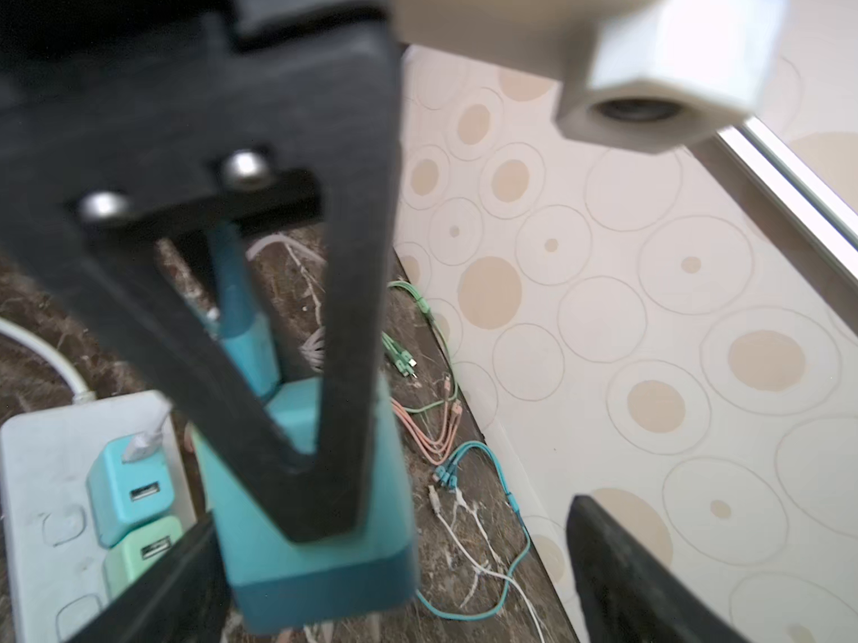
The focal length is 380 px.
[request] Would rotating the camera to the right push the plug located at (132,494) further from the centre of view?
[reply] yes
[request] A puck slides from the plug horizontally toward the right border of the image. Will it go over the image's central vertical line?
[reply] yes
